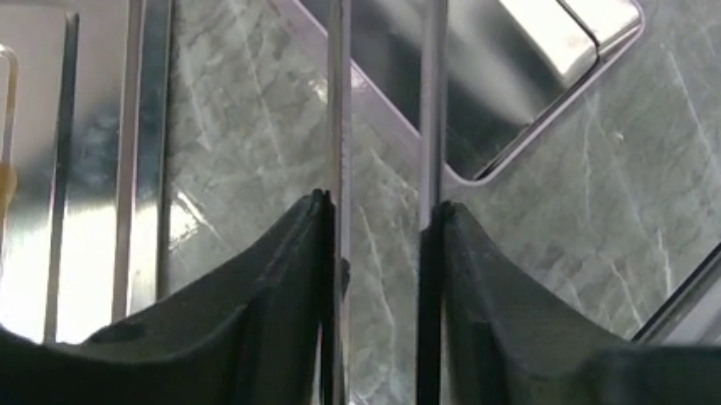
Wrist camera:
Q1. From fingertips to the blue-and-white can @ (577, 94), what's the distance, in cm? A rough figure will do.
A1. I can't answer that: there isn't a blue-and-white can in the photo.

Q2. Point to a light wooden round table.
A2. I'd need a view that shows the light wooden round table, and this one doesn't.

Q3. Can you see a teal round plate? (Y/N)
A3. N.

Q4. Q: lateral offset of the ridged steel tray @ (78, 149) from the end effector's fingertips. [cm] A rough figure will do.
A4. Left by 14cm.

